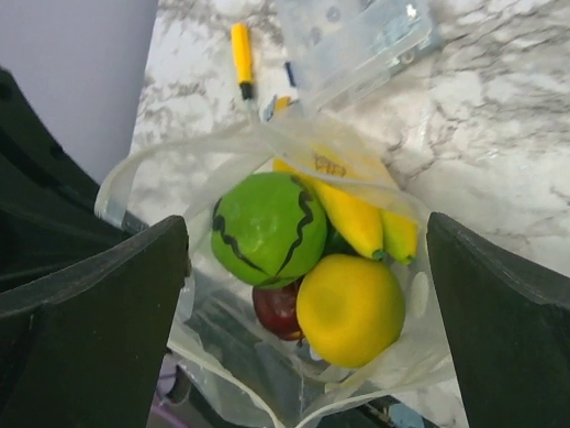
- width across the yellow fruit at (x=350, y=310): 0.07 meters.
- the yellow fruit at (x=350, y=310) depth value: 0.27 meters.
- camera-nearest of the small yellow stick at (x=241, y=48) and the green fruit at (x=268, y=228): The green fruit.
